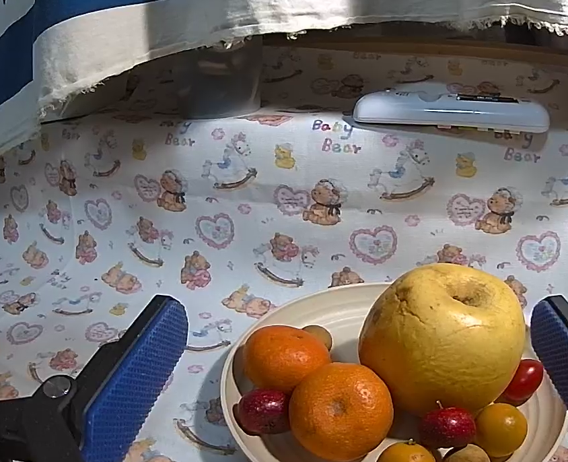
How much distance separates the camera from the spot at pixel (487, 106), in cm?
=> 24.4 centimetres
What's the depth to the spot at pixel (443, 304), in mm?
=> 184 millimetres
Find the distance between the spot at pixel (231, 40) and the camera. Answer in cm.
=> 23.0 centimetres
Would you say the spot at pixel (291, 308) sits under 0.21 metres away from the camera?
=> no
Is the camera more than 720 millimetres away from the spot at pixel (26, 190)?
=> no
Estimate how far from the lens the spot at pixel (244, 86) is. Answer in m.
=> 0.330 metres
